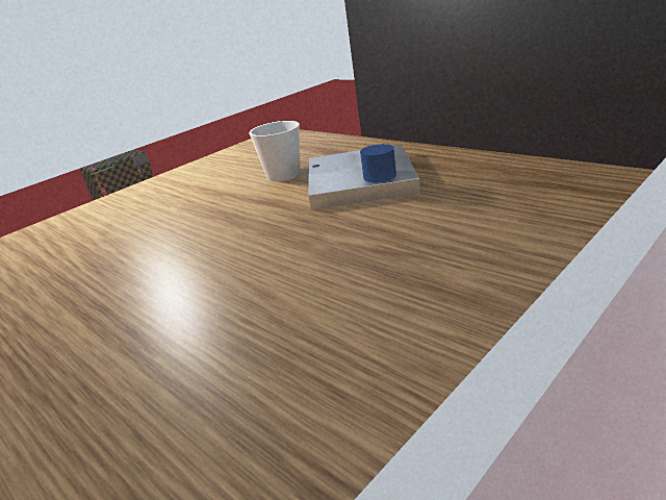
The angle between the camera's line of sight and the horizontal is 28 degrees.
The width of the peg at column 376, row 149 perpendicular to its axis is 2 inches.
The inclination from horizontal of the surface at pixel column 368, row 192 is 89 degrees.
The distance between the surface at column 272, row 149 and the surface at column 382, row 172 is 9 inches.
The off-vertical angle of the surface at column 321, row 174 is 90 degrees.
